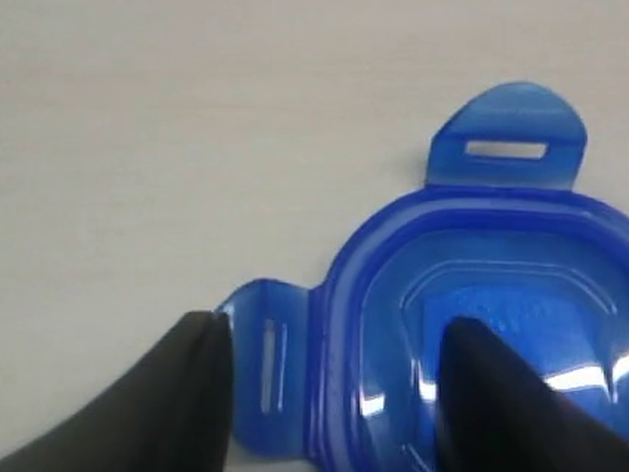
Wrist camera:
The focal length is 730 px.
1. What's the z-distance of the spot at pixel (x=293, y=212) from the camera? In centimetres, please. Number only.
16.1
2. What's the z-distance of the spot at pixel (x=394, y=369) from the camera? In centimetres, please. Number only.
12.7
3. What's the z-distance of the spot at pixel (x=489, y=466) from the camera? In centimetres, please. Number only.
9.1
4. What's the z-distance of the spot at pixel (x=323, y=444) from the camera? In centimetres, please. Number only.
12.4
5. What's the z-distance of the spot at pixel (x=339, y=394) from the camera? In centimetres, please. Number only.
12.5
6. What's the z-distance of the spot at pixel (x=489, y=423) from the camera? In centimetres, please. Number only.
9.1
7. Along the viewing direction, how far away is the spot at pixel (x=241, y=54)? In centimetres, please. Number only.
17.4
